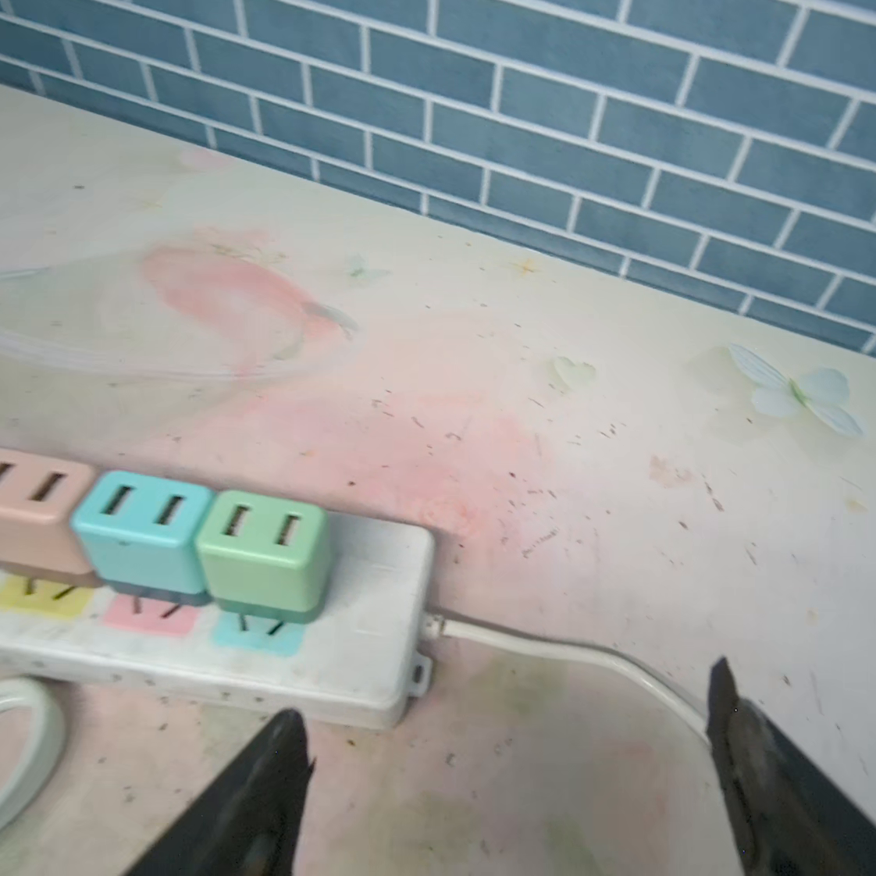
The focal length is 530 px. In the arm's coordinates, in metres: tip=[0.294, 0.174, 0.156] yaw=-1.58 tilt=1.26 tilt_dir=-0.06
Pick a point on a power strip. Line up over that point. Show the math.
Power strip: at (377, 580)
Going straight down, the gripper lands at: (445, 871)
Offset right in the image ≈ -0.039 m
Offset up in the image ≈ 0.091 m
Image right, in the arm's axes = (cos(yaw), sin(yaw)) = (cos(-1.58), sin(-1.58)) = (-0.009, -1.000)
Image up, in the arm's axes = (-sin(yaw), cos(yaw)) = (1.000, -0.009)
Move = offset right × image right + offset up × image up = -0.039 × (-0.009, -1.000) + 0.091 × (1.000, -0.009) = (0.091, 0.038) m
Goal = tip + move = (0.294, 0.174) + (0.091, 0.038) = (0.385, 0.212) m
Length of the move = √(0.091² + 0.038²) = 0.099 m
Lined up already (within 0.02 m)? 0.099 ≥ 0.02, so no
